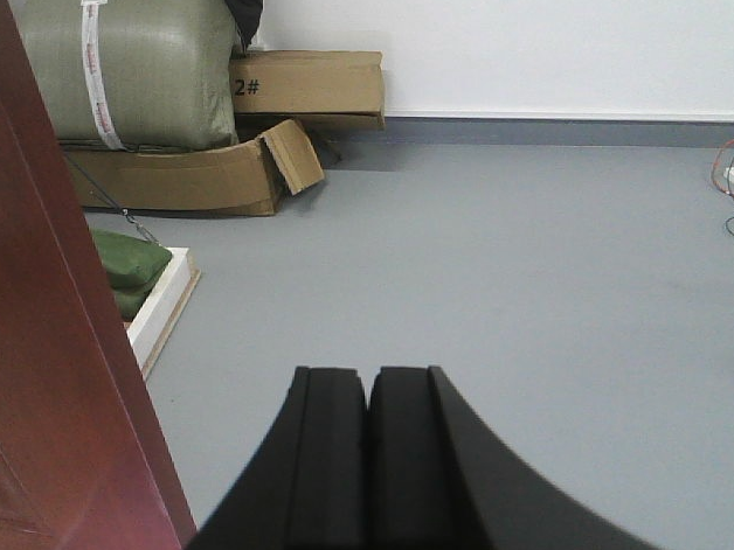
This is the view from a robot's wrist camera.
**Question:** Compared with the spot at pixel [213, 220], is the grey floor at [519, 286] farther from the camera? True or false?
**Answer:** False.

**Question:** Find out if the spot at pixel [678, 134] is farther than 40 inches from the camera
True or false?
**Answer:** True.

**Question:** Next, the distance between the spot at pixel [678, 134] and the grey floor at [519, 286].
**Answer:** About 110.7 centimetres.

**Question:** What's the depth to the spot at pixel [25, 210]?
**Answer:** About 43.4 centimetres.

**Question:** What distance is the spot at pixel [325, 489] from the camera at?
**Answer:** About 8.8 centimetres.

